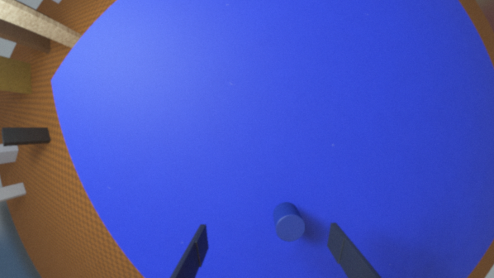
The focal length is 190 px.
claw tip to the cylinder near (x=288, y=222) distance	54 mm
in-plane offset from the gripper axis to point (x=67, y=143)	Left by 353 mm, then up by 75 mm
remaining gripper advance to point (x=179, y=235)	91 mm
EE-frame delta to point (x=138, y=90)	Left by 171 mm, then up by 140 mm, then forward by 101 mm
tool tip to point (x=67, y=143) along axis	102 mm
